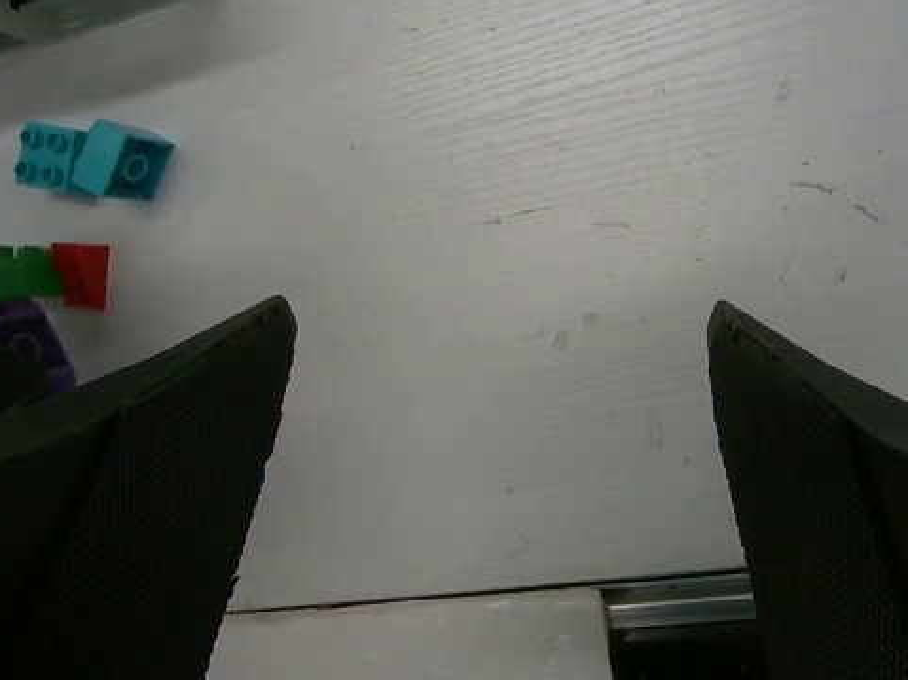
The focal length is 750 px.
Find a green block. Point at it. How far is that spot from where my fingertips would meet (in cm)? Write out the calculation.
Where the fingertips would meet: at (497, 319), depth ~ 14.9 cm
Green block: at (8, 273), depth ~ 34.6 cm
Forward = object depth - fingertip depth = 34.6 - 14.9 = 19.7 cm
Right of the fingertips ~ -23.9 cm
Down from the fingertips ~ 0.1 cm
Straight-line distance = sqrt(forward**2 + right**2 + down**2) = sqrt(19.7**2 + (-23.9)**2 + 0.1**2) = 31.0 cm
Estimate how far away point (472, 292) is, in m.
0.323
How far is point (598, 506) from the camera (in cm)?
30.8
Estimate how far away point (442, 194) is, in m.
0.327
